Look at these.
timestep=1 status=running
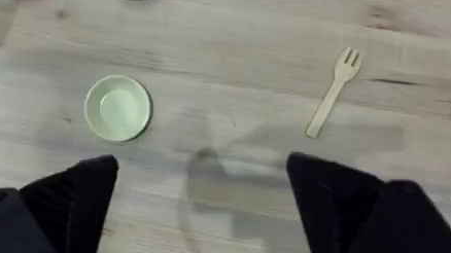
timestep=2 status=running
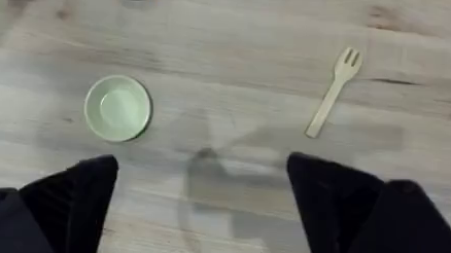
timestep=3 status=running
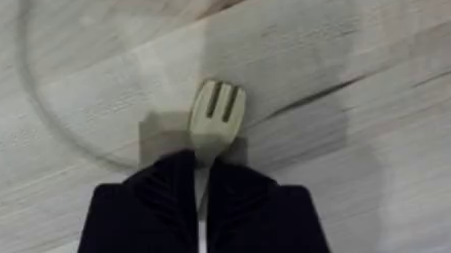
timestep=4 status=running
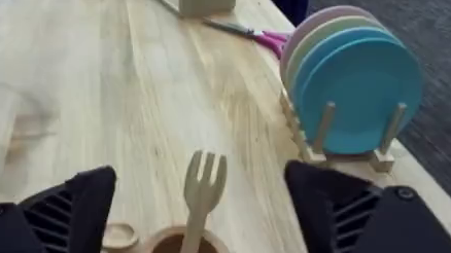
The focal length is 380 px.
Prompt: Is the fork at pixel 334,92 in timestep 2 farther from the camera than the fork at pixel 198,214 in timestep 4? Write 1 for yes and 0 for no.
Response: 1

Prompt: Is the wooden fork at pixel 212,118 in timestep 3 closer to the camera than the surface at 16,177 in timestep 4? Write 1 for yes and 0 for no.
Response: 1

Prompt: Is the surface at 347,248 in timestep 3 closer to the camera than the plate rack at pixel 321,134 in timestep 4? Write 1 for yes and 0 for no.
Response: 1

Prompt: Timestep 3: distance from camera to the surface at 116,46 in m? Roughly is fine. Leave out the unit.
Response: 0.18

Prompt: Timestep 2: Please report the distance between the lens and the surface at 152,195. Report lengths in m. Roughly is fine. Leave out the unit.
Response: 0.45

